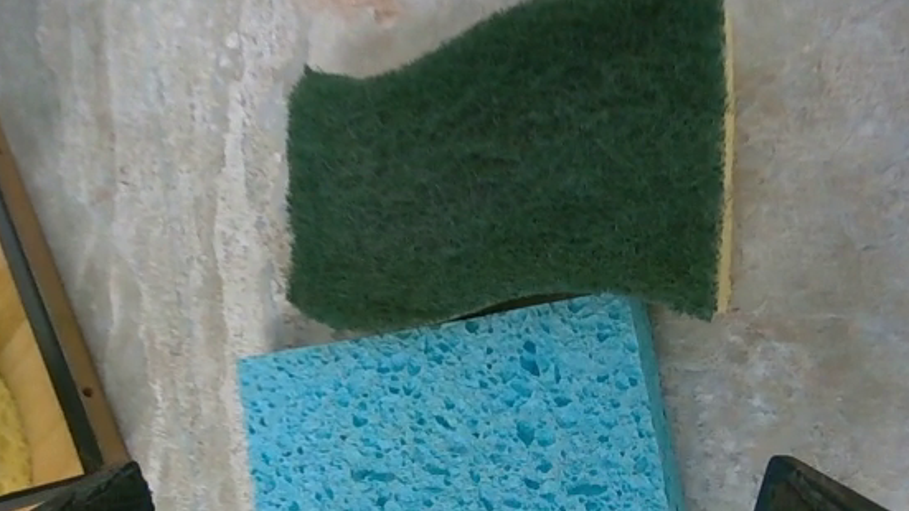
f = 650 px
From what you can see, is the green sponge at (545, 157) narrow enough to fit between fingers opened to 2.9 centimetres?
Nope
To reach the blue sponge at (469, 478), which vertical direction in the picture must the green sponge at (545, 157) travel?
Down
